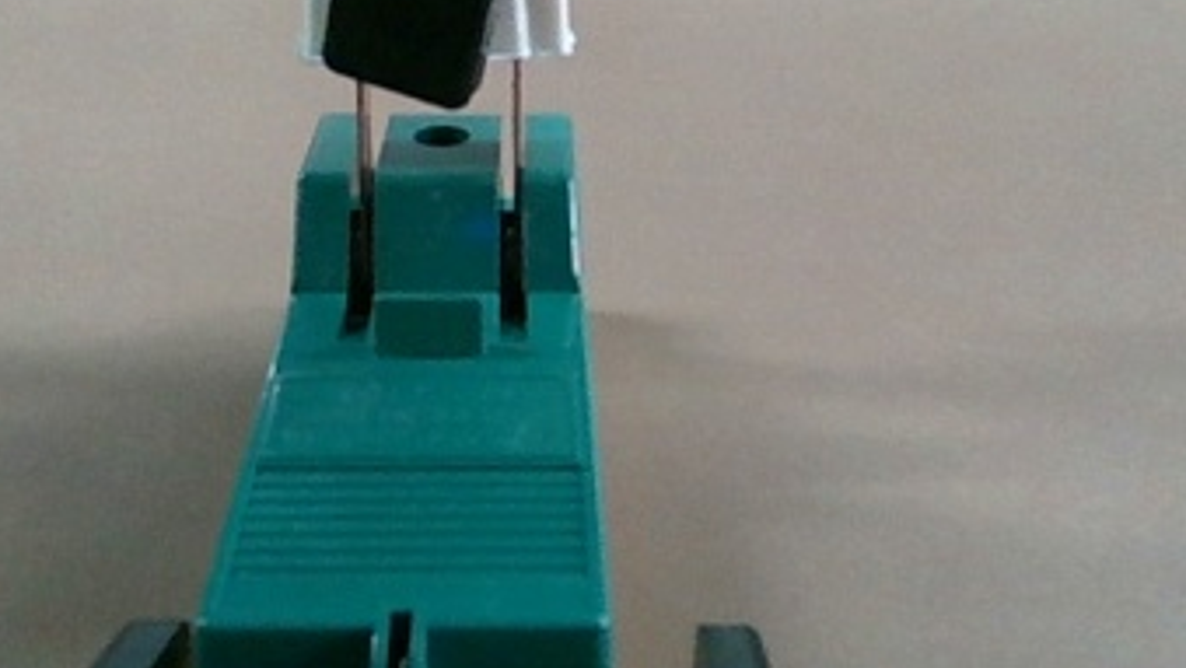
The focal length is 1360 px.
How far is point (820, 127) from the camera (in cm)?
35.7
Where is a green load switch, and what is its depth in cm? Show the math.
Pixel: (404, 522)
Endpoints: (239, 473), (599, 473)
Size in pixels = 599 - 239 = 360 px
Physical size ~ 4.2 cm
Depth = focal length * physical size / size in pixels = 1360 * 4.2 / 360 = 15.9 cm
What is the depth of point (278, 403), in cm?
17.2
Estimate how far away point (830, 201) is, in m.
0.314
